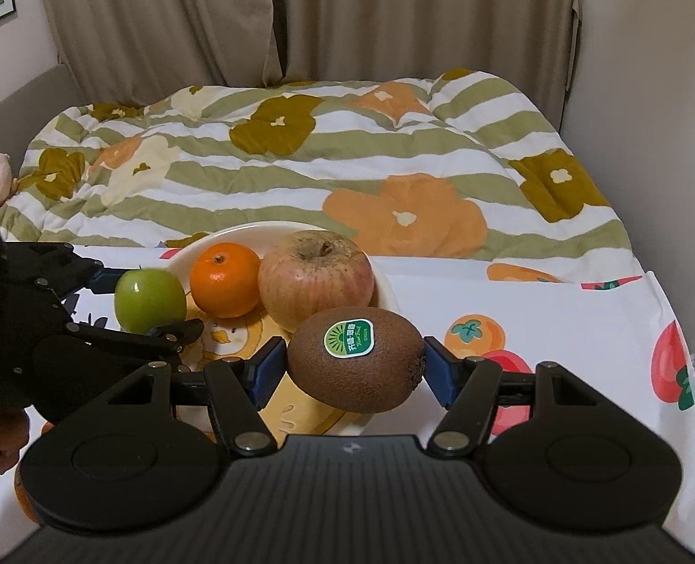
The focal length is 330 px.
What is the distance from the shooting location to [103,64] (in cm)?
97.2

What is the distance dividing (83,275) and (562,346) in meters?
0.34

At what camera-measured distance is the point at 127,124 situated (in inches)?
38.92

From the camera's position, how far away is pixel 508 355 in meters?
0.22

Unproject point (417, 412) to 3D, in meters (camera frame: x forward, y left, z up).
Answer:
(0.201, -0.044, -0.084)

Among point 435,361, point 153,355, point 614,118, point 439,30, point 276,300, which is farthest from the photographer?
point 439,30

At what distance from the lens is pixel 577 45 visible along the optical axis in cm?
73.6

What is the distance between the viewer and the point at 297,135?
734mm

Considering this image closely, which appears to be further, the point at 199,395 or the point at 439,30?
the point at 439,30

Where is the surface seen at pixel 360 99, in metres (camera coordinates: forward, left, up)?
(0.869, -0.037, 0.522)

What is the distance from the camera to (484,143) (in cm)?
75.7

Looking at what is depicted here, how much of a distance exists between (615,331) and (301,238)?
0.26 meters

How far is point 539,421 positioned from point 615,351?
0.23 metres

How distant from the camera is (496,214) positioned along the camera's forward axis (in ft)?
1.79

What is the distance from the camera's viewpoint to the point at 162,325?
0.629 feet

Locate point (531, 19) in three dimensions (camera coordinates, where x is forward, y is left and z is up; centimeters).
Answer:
(76.3, -63.8, 89.3)

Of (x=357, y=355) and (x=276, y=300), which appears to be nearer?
(x=357, y=355)

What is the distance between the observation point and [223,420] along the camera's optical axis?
0.215 feet

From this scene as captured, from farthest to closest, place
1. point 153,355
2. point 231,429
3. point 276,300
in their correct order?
1. point 276,300
2. point 153,355
3. point 231,429

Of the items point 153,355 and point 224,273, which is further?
point 224,273

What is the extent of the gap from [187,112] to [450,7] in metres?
0.99

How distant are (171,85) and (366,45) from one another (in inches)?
32.05

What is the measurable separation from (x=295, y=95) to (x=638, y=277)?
87.9 centimetres
